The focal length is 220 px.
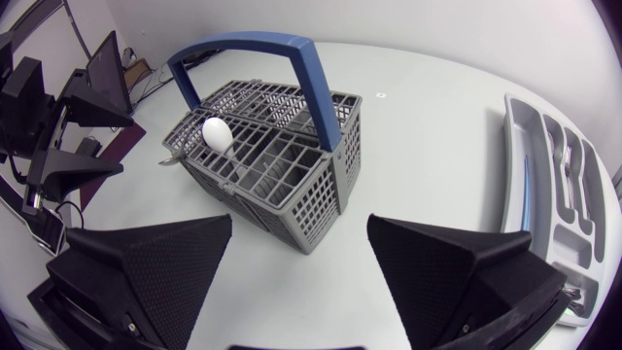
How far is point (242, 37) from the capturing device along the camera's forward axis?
13.7 cm

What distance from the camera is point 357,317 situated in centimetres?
18.4

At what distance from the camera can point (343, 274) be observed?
0.219m

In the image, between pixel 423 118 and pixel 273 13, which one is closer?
pixel 423 118

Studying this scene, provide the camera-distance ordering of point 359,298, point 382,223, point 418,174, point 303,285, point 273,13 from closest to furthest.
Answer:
point 382,223 < point 359,298 < point 303,285 < point 418,174 < point 273,13

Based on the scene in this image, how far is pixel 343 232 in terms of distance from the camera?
9.92 inches

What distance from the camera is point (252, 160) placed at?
215 millimetres

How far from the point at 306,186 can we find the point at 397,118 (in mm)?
270

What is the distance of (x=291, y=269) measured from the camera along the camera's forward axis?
0.773 feet

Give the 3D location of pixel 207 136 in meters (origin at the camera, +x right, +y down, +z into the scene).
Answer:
(-0.091, -0.026, 0.198)

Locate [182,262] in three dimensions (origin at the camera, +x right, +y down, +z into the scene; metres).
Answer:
(-0.041, 0.034, 0.062)

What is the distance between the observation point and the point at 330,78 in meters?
0.488

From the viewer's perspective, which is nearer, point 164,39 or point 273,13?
point 273,13

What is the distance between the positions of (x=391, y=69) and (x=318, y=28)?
0.334 m

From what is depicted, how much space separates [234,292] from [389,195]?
229 millimetres

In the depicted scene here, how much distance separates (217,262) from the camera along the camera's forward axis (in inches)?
3.55

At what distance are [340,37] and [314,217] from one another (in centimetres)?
64.3

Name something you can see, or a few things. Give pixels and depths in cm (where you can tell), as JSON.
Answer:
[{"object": "grey drawer organizer", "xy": [554, 185]}, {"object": "basket", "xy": [326, 210], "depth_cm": 22.3}]
